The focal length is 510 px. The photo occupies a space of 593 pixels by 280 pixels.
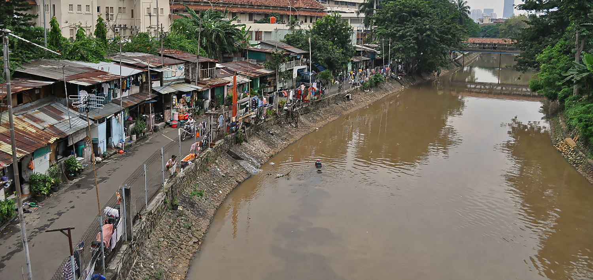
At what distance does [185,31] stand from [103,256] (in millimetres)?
26288

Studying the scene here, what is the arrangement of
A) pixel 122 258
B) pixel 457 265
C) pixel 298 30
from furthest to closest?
pixel 298 30, pixel 457 265, pixel 122 258

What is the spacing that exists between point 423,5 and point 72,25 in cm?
3394

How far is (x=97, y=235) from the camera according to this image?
11375 mm

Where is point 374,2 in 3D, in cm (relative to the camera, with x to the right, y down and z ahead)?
(1045, -1832, 6781)

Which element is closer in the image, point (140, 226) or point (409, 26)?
point (140, 226)

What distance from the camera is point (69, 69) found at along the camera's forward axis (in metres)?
19.7

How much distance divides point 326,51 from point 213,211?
24.7m

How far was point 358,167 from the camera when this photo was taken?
80.1 ft

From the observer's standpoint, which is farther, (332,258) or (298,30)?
(298,30)

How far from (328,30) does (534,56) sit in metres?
16.6

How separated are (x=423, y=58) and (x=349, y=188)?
35707 millimetres

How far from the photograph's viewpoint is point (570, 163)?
26.0 metres

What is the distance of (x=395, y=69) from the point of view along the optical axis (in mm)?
52906

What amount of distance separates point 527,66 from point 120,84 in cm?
3434

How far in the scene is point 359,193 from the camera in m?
20.6

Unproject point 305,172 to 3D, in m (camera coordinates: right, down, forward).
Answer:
(0.40, 1.48, 22.97)

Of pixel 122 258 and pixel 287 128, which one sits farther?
pixel 287 128

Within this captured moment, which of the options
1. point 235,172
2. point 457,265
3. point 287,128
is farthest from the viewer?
point 287,128

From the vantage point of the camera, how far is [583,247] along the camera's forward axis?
16625mm

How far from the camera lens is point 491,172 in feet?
80.0

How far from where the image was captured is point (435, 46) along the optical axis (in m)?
51.2

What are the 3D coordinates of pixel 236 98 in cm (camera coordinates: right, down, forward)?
(-290, -202, 2452)
